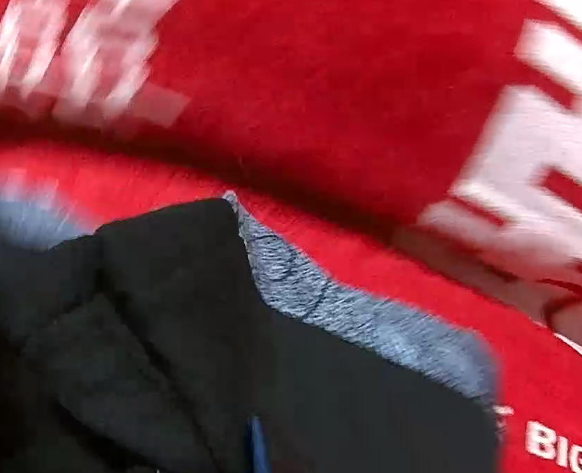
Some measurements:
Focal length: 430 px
depth of the grey waistband at 366,319:
8.6 inches.
the spot at 477,178 depth value:
10.7 inches.
distance between the spot at 81,38 and the spot at 207,131:
4.6 inches.
camera depth of the spot at 207,131:
11.1 inches.
